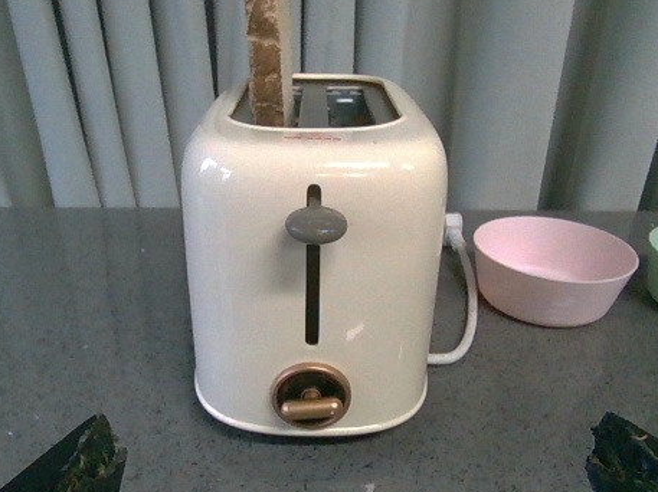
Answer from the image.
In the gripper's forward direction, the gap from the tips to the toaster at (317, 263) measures 143mm.
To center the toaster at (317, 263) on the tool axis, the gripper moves 2mm right and 39mm down.
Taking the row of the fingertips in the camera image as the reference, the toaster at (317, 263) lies above it.
